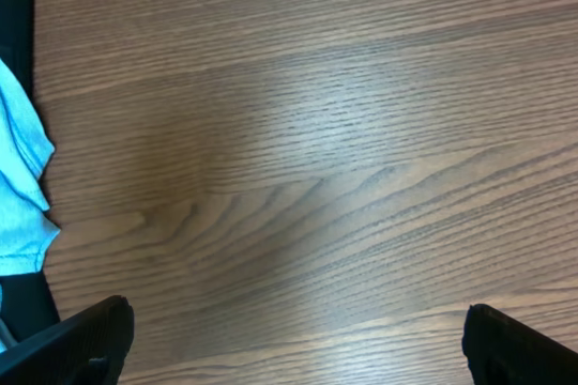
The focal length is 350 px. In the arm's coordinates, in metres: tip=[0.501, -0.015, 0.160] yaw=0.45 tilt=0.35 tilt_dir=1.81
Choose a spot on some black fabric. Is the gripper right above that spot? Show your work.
Black fabric: pixel (29, 316)
Spot straight below the gripper: (283, 213)
Offset right in the picture ≈ -0.181 m
Offset up in the picture ≈ -0.074 m
Picture right, in the arm's axes = (cos(yaw), sin(yaw)) = (cos(0.45), sin(0.45)) = (0.900, 0.435)
Picture up, in the arm's axes = (-sin(yaw), cos(yaw)) = (-0.435, 0.900)
Move = offset right × picture right + offset up × picture up = -0.181 × (0.900, 0.435) + (-0.074) × (-0.435, 0.900) = (-0.131, -0.145) m
Goal = tip + move = (0.501, -0.015) + (-0.131, -0.145) = (0.370, -0.160) m
Length of the move = √((-0.131)² + (-0.145)²) = 0.195 m
Lined up (within 0.02 m)? 0.195 ≥ 0.02, so no
